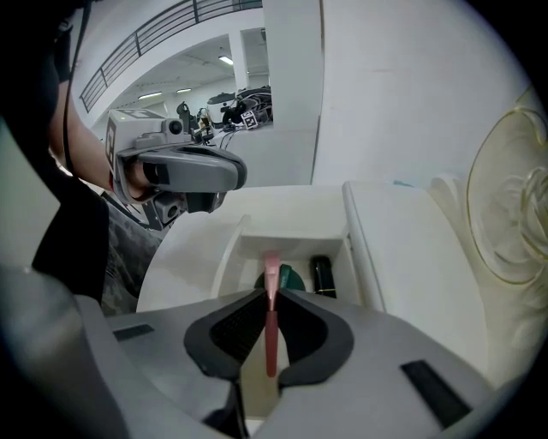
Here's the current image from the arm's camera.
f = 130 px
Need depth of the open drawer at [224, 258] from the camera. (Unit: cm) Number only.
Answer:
9
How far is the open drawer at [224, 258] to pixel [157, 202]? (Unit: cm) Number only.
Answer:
12
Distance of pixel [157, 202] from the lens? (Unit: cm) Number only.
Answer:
12
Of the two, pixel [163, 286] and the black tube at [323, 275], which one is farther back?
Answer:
pixel [163, 286]
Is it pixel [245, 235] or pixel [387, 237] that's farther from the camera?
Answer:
pixel [245, 235]
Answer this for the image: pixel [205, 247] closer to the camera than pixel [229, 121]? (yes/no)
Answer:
yes
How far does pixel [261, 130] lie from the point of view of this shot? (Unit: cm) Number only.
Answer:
62
